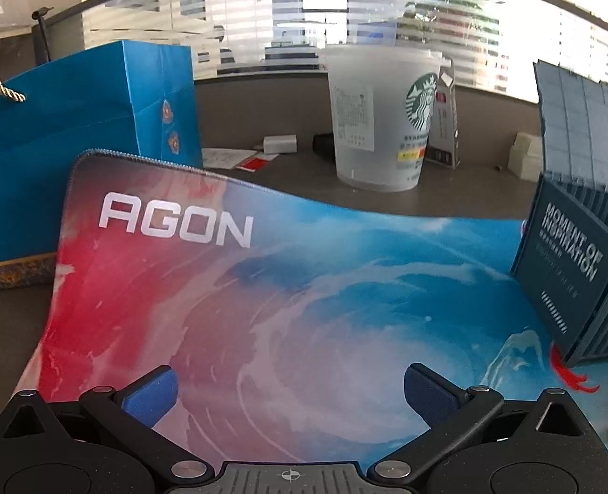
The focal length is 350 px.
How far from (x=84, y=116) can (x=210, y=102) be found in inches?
15.03

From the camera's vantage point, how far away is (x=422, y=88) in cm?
35.2

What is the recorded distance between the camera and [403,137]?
38.1 centimetres

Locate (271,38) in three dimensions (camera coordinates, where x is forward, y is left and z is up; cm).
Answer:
(50.8, 5.2, 35.1)

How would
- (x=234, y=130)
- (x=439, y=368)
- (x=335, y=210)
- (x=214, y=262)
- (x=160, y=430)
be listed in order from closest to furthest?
(x=160, y=430) → (x=439, y=368) → (x=214, y=262) → (x=335, y=210) → (x=234, y=130)

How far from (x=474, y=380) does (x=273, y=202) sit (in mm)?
221

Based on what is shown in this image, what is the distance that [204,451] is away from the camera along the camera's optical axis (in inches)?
5.74

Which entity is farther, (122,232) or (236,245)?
(236,245)

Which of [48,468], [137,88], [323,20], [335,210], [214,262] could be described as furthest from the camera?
[323,20]

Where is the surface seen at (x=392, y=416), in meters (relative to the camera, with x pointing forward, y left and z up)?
(0.164, -0.048, -0.088)

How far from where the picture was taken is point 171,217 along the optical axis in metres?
0.263

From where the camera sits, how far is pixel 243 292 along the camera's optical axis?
253mm

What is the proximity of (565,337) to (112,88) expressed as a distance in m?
0.356

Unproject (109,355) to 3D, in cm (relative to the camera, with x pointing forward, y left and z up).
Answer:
(19.8, 13.0, -7.0)

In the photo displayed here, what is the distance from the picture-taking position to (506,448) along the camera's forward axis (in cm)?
5.6

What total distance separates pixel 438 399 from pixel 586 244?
0.160 metres

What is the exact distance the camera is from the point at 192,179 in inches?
10.36

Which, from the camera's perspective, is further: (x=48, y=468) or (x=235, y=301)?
(x=235, y=301)

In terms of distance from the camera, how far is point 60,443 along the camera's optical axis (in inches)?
2.10

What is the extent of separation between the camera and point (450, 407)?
0.098 m

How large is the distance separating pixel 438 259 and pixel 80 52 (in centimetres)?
32.8

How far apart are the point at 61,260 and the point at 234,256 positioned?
147 mm

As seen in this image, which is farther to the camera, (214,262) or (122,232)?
(214,262)
